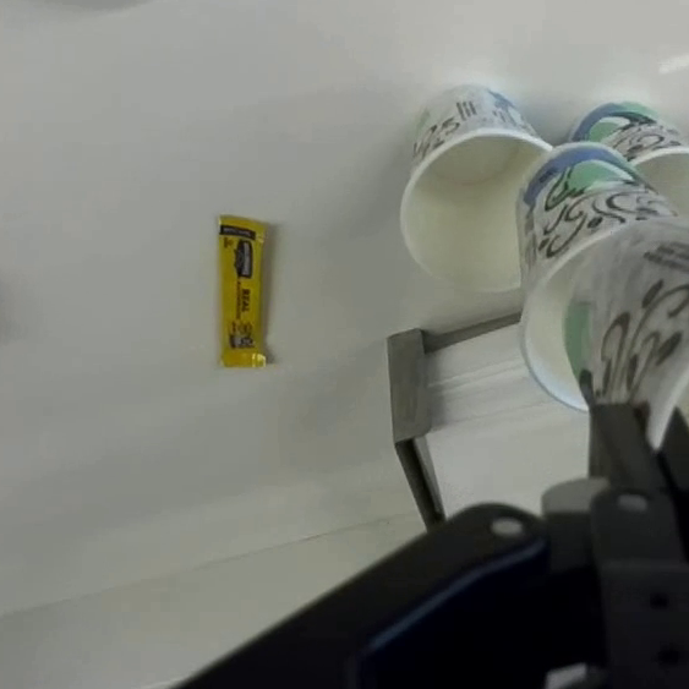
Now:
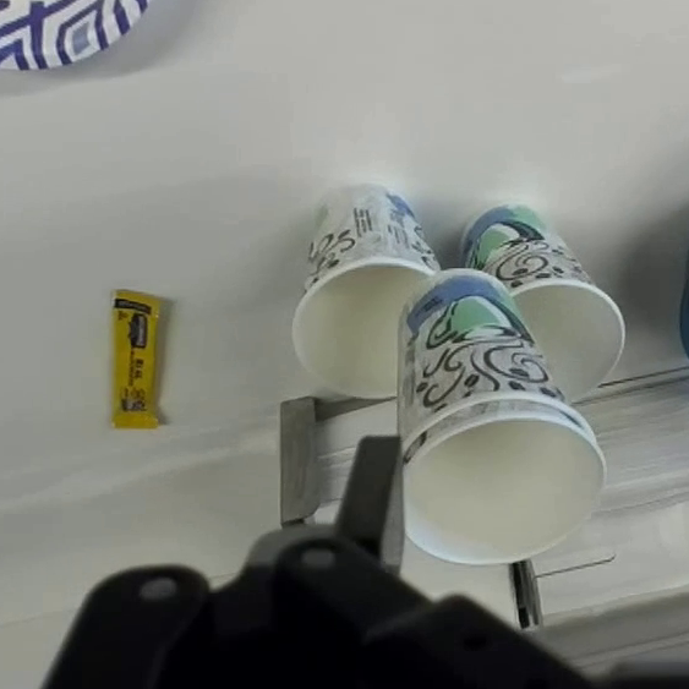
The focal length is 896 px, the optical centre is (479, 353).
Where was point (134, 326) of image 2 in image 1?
[239, 253]
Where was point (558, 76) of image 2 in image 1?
out of view
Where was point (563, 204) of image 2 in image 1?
[674, 105]
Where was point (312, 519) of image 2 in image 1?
[428, 440]
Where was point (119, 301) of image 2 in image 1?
[224, 227]
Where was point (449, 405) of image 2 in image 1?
[573, 247]
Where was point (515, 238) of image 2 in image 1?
[626, 124]
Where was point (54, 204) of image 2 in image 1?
[159, 125]
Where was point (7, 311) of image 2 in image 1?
[117, 243]
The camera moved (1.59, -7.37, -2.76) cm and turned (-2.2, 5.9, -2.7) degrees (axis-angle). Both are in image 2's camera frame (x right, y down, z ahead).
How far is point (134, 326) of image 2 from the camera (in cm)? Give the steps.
Same point in image 1: (239, 253)
Lens distortion: small
Corrected for the turn = (239, 253) rotated by (2.2, -5.9, 2.7) degrees = (141, 200)
Shift in y = 200 - 326 = -126 px
Pixels from centre = 200 - 353 = -153 px
Depth = (focal length * move down - pixels from centre * move ahead) / shift = (896 * (-7.37) - (-153) * (-2.76)) / (-126) = (-6603.52 - 422.28) / (-126) = -7025.8 / (-126) = 55.8 cm
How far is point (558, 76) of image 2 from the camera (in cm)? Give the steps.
Same point in image 1: out of view, so can't triangulate
Estimated depth: about 51.6 cm
